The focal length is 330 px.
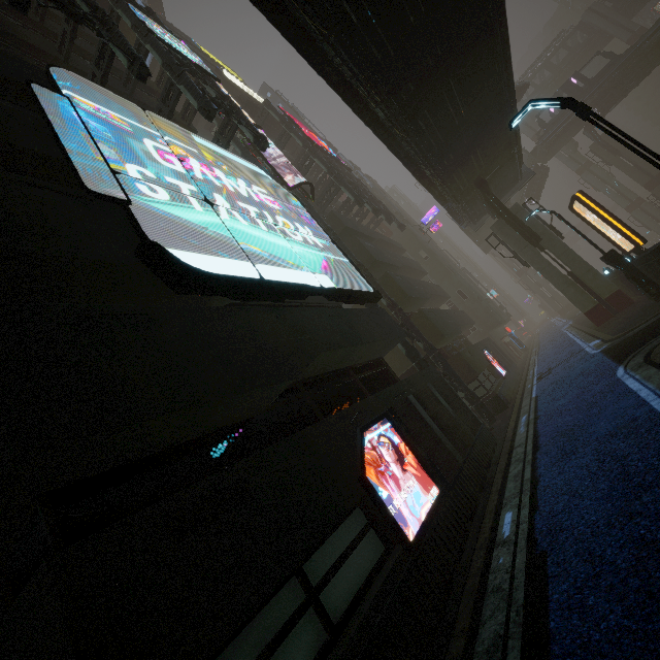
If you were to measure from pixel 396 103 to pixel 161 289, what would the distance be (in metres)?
10.3

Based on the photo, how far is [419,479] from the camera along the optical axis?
718 cm

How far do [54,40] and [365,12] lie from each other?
14194 mm

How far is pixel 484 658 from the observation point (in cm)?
392

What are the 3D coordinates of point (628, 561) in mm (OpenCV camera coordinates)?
(3408, 2643, 3768)

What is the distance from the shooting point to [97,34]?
9305mm

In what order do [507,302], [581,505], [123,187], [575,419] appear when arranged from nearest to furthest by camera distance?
[581,505]
[123,187]
[575,419]
[507,302]

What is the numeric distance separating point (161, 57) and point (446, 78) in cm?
1100

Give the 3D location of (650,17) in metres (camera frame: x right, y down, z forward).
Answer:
(70.35, -68.76, 72.50)

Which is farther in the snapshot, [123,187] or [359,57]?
[359,57]

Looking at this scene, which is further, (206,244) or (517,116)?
(517,116)

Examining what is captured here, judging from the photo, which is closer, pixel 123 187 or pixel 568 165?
pixel 123 187

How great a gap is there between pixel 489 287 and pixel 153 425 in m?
82.4

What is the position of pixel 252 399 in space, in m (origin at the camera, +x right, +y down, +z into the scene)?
(-1.45, 1.30, 6.16)

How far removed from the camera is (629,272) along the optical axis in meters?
15.2

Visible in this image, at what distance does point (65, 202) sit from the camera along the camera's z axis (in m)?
5.90

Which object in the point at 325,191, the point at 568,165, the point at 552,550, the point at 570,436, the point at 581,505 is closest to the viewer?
the point at 552,550

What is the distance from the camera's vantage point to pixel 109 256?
571 cm

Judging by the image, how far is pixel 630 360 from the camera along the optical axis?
33.4ft

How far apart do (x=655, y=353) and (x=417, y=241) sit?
29.2 m

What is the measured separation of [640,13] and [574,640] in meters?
124

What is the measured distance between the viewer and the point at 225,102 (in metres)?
14.5

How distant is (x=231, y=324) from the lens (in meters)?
6.60
